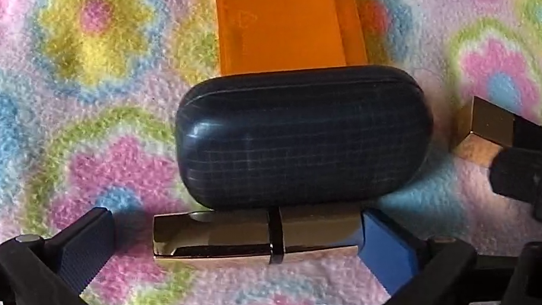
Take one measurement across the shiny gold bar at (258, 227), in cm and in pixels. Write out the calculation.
Actual span ≈ 1.7 cm
Edge pixels: (257, 209), (260, 260)
Span in the image = √((260 - 257)² + (260 - 209)²) = 51 px
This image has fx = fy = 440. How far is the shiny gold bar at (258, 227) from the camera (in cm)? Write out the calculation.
Depth = focal length × actual span / span in the image = 440 × 1.7 / 51 = 14.7 cm
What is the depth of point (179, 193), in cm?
16.0
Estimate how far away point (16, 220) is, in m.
0.143
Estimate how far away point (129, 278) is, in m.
0.144
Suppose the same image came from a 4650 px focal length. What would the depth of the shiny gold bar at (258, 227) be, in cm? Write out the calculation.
Depth = focal length × actual span / span in the image = 4650 × 1.7 / 51 = 155.0 cm
